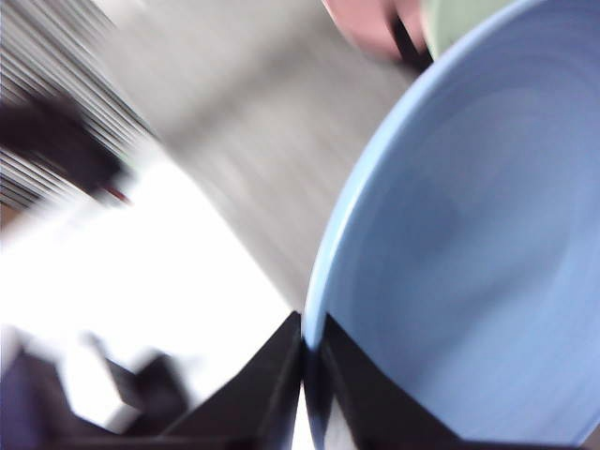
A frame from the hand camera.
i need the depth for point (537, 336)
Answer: 174 millimetres
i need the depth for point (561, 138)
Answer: 167 millimetres
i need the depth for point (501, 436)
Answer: 171 millimetres
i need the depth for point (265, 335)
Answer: 388 millimetres
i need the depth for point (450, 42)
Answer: 355 millimetres
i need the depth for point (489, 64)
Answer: 137 millimetres
